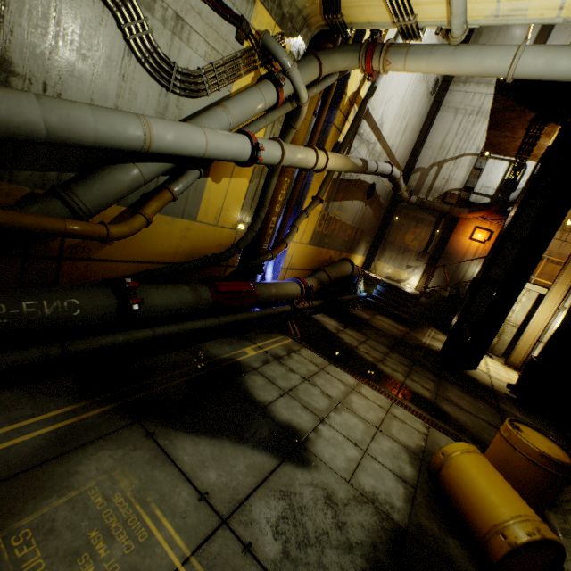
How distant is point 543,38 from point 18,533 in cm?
2289

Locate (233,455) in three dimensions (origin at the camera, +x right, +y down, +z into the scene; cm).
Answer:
(-62, 203, 341)

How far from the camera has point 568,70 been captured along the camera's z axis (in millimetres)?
4828

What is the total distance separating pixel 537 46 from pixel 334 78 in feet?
14.3

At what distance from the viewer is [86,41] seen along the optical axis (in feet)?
12.7

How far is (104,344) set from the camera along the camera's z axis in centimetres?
411

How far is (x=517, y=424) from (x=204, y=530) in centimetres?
439

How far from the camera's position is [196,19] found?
4.84 metres

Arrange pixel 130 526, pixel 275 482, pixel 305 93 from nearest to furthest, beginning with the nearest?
1. pixel 130 526
2. pixel 275 482
3. pixel 305 93

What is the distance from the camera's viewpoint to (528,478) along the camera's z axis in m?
3.64

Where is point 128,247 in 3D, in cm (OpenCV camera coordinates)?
(-305, -74, 556)

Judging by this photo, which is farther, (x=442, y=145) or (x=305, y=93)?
(x=442, y=145)

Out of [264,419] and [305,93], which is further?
[305,93]

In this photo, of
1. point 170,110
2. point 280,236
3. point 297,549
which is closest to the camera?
point 297,549

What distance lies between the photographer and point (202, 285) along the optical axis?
6211mm

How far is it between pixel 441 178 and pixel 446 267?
16.4 feet

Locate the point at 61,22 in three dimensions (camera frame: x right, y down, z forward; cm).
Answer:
(-285, -334, 363)

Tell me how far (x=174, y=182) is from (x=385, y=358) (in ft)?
22.9

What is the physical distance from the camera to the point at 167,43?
15.3 feet

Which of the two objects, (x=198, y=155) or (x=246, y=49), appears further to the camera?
(x=246, y=49)

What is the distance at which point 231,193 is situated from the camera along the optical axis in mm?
7066

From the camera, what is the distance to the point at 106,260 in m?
5.32

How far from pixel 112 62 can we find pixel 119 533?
5758 mm
